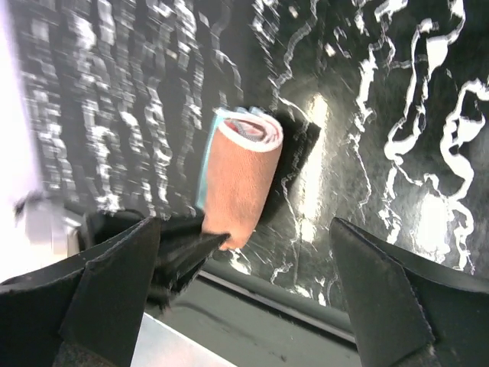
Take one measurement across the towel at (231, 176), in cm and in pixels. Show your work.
Physical size ≈ 6.7 cm
Edges: (202, 168), (269, 187)
Apparent size = sqrt((269 - 202)^2 + (187 - 168)^2) = 70 px
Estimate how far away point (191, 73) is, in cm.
34.5
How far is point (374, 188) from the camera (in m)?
0.267
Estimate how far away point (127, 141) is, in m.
0.440
